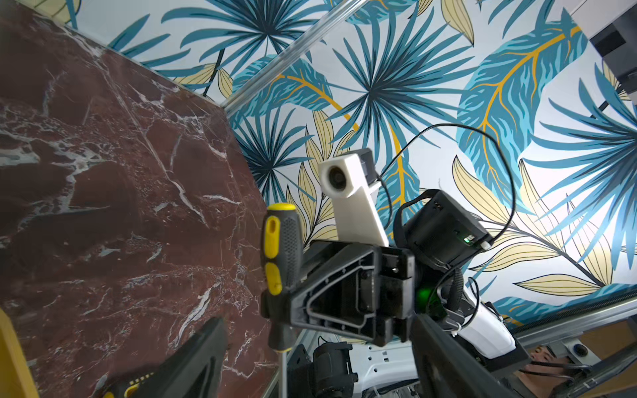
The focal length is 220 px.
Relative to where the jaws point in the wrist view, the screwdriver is 0.7 cm up.
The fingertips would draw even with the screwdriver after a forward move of 4.1 cm.
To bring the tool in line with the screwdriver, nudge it left.
